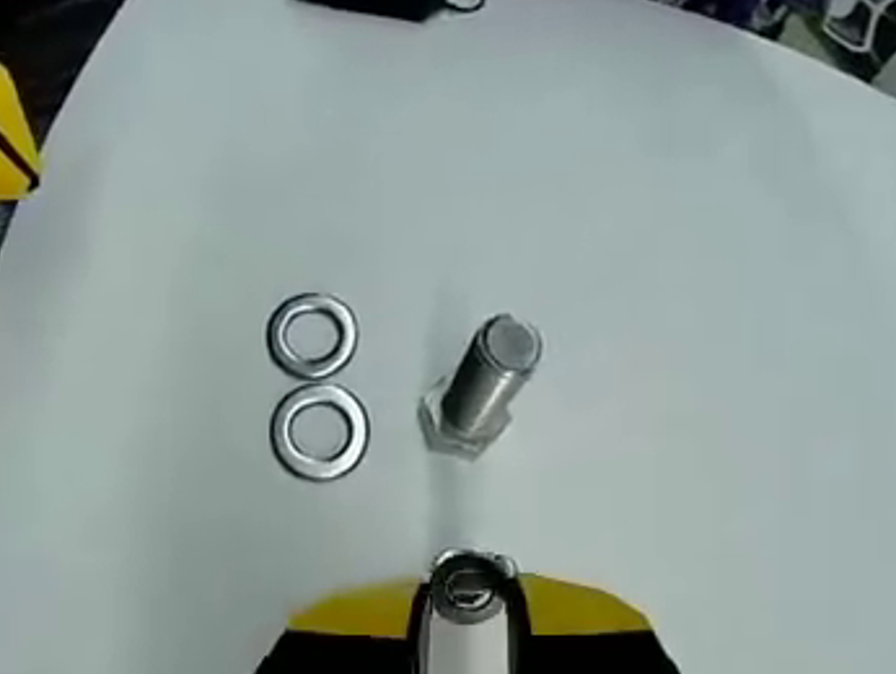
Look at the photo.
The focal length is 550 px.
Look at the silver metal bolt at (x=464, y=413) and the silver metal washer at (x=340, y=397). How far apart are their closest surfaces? 0.02 metres
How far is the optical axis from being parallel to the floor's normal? 28°
